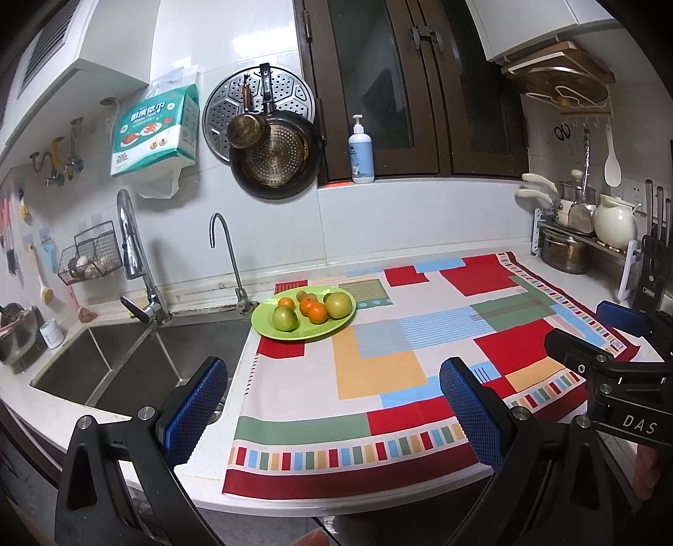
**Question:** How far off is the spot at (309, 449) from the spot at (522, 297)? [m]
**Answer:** ~0.541 metres.

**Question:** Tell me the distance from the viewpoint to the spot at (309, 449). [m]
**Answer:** ~0.254 metres.

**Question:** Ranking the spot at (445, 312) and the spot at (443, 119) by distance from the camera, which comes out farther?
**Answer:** The spot at (443, 119).

